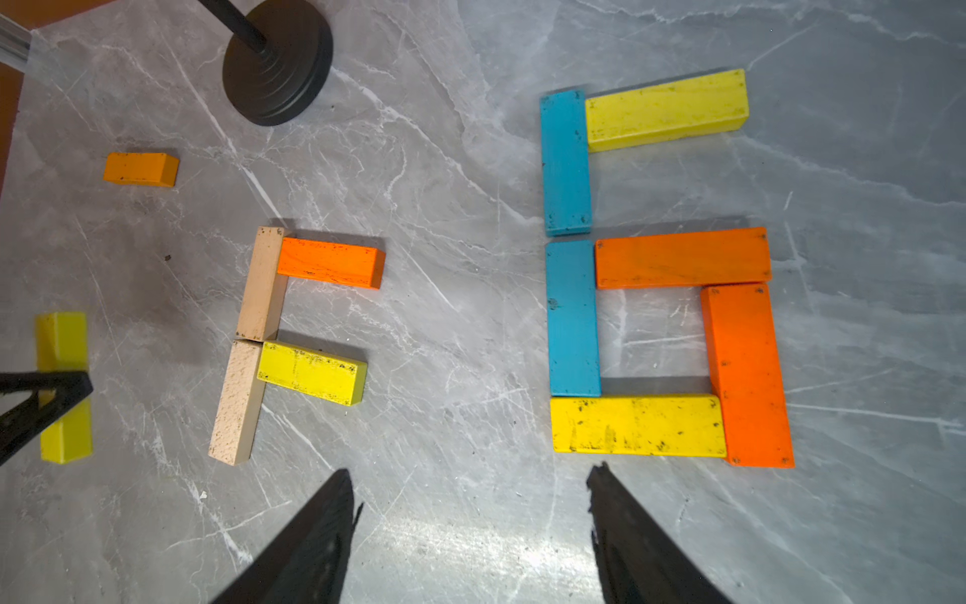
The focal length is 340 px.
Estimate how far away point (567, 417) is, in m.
0.204
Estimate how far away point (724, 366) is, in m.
0.186
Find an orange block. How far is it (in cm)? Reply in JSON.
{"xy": [739, 325], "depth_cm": 18.7}
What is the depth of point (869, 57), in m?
0.198
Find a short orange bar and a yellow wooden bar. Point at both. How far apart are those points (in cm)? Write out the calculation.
Short orange bar: pixel (333, 262), depth ≈ 26.6 cm
Yellow wooden bar: pixel (699, 105), depth ≈ 20.6 cm
Gap in the image plane ≈ 26.2 cm
Depth gap = 26.6 − 20.6 = 6.0 cm
Straight-line distance = √(gap in the image plane² + depth gap²) = √(26.2² + 6.0²) = 26.9 cm
